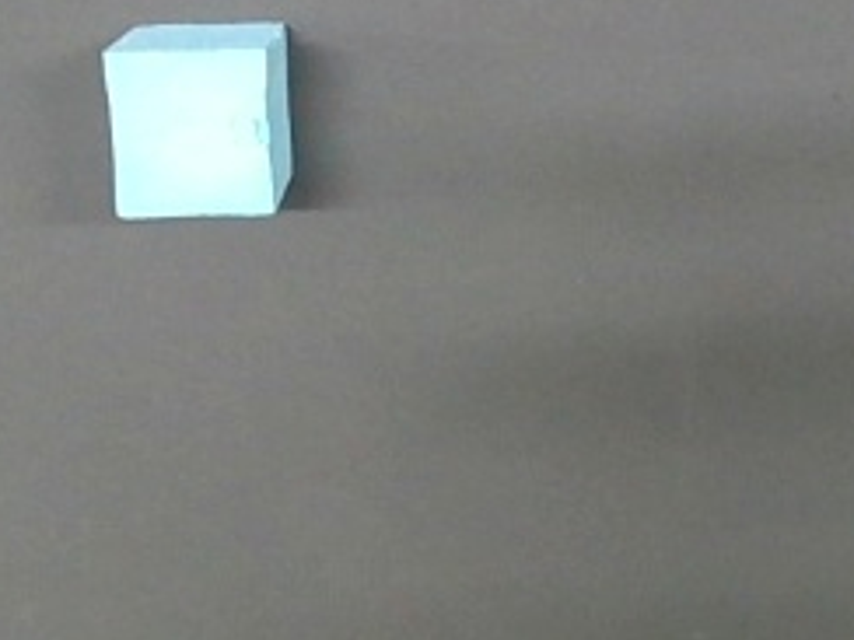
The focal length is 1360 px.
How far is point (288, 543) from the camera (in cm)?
60.2
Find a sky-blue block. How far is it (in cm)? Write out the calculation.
Location: (197, 89)
Endpoints: (112, 123), (287, 118)
Size in the image = √((287 − 112)² + (123 − 118)²) = 175 px
Actual size ≈ 6.2 cm
Distance from the camera = focal length × actual size / size in the image = 1360 × 6.2 / 175 = 48.2 cm
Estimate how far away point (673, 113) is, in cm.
54.3
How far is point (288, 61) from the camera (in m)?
0.54
